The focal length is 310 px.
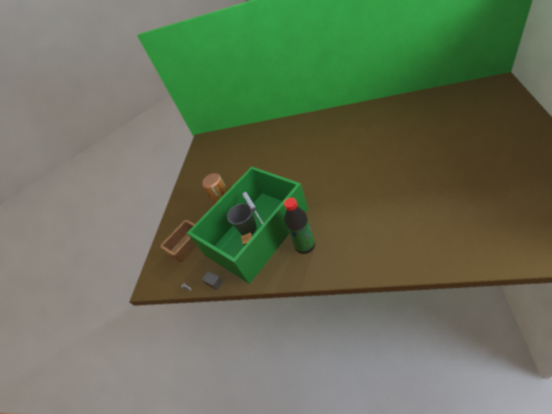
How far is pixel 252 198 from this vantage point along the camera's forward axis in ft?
3.498

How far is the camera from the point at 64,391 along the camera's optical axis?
173.6 cm

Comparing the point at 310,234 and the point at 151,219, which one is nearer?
the point at 310,234

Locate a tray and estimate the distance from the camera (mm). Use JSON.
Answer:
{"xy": [178, 241], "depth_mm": 1046}

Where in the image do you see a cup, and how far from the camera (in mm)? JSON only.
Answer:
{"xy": [240, 216], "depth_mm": 999}

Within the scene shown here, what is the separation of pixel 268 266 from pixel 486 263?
54.6 cm

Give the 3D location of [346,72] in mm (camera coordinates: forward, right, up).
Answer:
(1219, 275, 528)

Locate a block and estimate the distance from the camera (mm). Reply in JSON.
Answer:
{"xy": [212, 280], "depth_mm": 876}

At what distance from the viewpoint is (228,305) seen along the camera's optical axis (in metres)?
1.815

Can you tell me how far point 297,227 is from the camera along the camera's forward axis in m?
0.799

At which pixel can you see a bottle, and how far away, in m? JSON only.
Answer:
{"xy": [298, 227], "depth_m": 0.800}

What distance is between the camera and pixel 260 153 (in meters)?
1.261

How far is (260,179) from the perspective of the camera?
1031 millimetres

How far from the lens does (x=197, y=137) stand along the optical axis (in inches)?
57.86

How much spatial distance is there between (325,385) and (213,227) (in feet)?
3.193

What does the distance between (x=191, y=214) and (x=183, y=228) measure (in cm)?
9.4

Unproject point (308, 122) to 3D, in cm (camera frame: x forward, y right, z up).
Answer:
(131.0, 13.6, 35.3)

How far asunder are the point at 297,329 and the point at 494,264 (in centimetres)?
109.3

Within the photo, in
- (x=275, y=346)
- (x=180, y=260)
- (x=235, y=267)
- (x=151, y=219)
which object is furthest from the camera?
(x=151, y=219)

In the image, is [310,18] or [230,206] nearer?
[230,206]

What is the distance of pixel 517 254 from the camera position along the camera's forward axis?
0.736 m
